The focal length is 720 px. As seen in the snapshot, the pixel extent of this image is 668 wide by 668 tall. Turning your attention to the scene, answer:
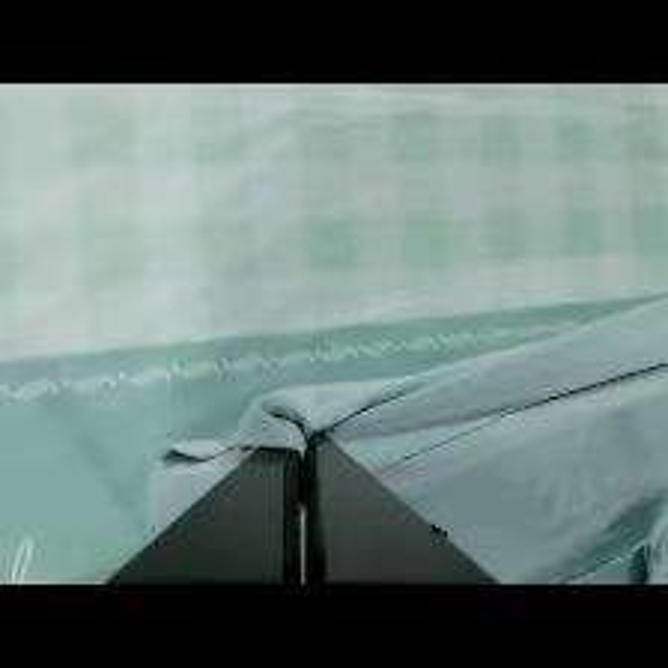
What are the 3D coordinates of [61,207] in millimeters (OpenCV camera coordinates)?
(-157, -87, 450)

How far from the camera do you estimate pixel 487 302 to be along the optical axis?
564mm

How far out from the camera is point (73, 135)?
1.497ft

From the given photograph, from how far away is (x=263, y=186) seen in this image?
501mm

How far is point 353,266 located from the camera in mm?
523

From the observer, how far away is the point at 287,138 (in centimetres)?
51.0

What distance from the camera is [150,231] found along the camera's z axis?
1.541 ft

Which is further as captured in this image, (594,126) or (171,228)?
(594,126)

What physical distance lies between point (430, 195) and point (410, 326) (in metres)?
0.104

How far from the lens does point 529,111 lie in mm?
588

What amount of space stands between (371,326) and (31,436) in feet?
0.795

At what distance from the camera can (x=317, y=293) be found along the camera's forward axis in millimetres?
510

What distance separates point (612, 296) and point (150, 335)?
0.391 meters

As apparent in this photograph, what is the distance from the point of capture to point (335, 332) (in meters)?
0.514

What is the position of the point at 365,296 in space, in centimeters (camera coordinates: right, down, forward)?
(3.9, -3.6, 52.5)

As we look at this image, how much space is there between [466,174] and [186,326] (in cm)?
25.4

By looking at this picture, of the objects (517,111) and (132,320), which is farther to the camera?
(517,111)

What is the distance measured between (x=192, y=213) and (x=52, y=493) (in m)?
0.201

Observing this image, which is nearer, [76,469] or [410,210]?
[76,469]

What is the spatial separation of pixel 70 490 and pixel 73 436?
0.033 meters

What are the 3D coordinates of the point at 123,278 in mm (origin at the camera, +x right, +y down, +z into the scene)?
(-121, -43, 461)
